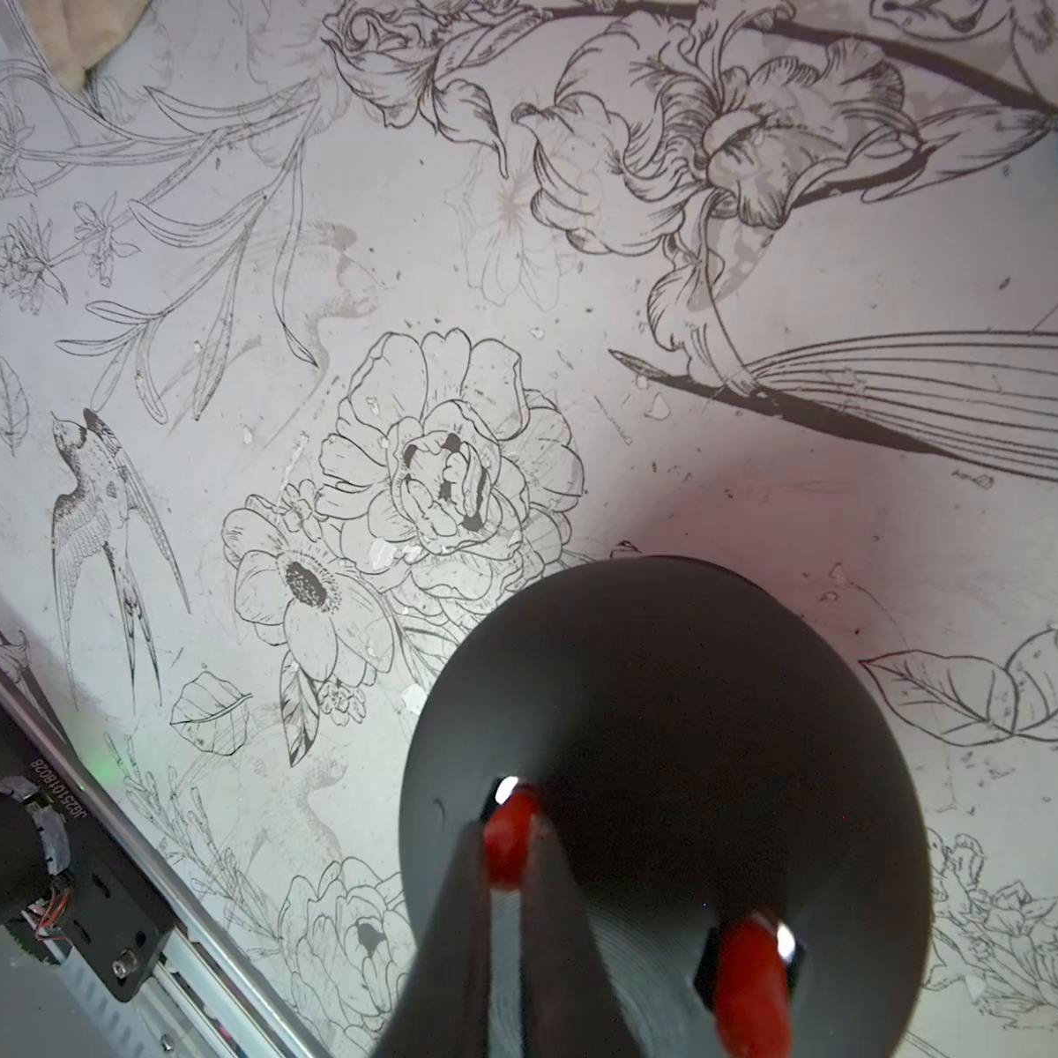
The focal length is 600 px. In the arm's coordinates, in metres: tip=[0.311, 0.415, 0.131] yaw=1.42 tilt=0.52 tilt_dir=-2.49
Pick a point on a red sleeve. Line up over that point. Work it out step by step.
Red sleeve: at (510, 853)
Spot straight below the gripper: (528, 820)
Gap right in the image ≈ 0.003 m
Gap up in the image ≈ 0.003 m
Image right, in the arm's axes = (cos(yaw), sin(yaw)) = (cos(1.42), sin(1.42)) = (0.150, 0.989)
Image up, in the arm's axes = (-sin(yaw), cos(yaw)) = (-0.989, 0.150)
Move = gap right * image right + gap up * image up = 0.003 * (0.150, 0.989) + 0.003 * (-0.989, 0.150) = (-0.003, 0.003) m
Goal = tip + move = (0.311, 0.415) + (-0.003, 0.003) = (0.308, 0.418) m
Distance to move = sqrt((-0.003)^2 + 0.003^2) = 0.004 m
Lined up before moving (within 0.02 m)? 0.004 < 0.02, so yes
